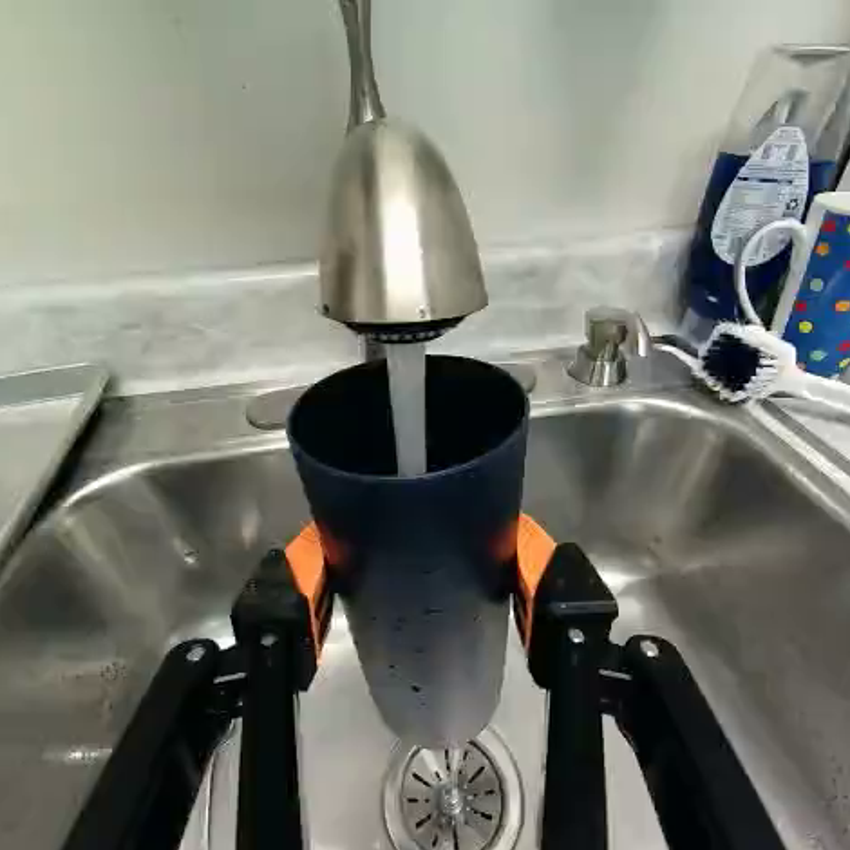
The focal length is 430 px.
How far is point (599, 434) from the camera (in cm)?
39.2
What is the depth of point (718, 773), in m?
0.09
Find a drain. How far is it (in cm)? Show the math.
Location: (451, 805)
Endpoints: (384, 799), (521, 799)
Apparent size = 521 - 384 = 137 px
Actual size ≈ 11.1 cm
Depth = focal length · actual size / apparent size = 430 · 11.1 / 137 = 34.8 cm
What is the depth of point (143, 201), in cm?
35.5
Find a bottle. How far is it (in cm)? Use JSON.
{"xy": [789, 125], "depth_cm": 33.2}
